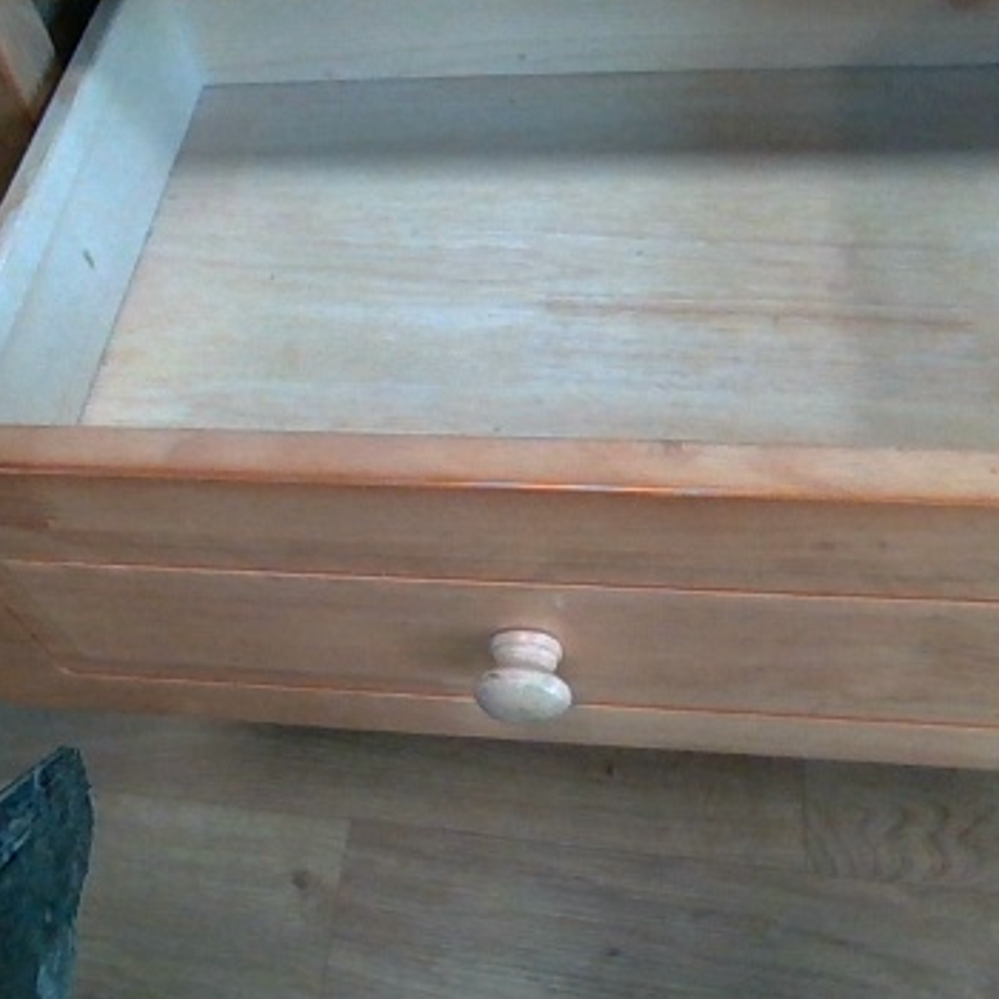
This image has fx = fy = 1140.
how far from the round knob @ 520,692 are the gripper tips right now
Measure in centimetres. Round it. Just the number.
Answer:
18
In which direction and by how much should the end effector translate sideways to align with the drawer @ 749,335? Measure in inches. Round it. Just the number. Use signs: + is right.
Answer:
+4
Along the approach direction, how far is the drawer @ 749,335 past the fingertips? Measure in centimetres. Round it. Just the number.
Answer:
29
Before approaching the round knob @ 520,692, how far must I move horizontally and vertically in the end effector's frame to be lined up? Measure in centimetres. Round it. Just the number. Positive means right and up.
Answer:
+1, -11
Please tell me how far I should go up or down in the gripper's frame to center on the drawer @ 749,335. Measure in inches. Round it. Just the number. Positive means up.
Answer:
-3
